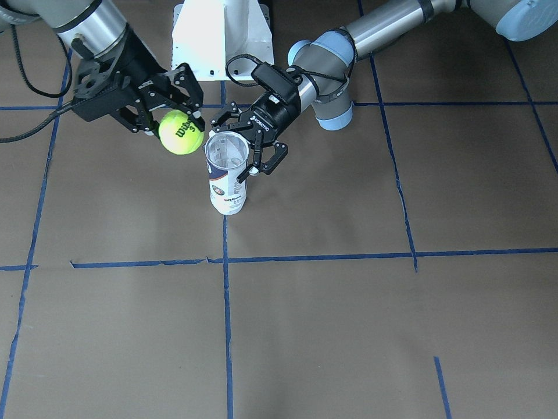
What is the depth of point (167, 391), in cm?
73.1
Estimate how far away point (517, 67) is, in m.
1.089
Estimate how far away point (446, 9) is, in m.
0.850
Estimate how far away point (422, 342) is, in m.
0.783
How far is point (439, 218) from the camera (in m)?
0.896
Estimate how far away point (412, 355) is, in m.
0.769
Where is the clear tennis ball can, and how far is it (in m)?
(226, 153), 0.772 m
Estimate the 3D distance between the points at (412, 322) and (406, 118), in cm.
50.6
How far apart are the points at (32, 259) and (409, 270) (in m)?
0.777
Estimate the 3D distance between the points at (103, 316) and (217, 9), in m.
0.707
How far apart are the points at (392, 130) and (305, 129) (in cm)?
21.7
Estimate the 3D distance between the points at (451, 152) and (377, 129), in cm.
18.4
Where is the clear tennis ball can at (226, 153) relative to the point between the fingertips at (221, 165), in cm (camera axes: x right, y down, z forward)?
0.6, -3.0, 5.2
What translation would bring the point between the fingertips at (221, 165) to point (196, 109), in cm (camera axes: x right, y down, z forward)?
-2.8, -6.8, -12.6
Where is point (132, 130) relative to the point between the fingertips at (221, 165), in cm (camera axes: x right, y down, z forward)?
-12.6, -4.1, -11.0
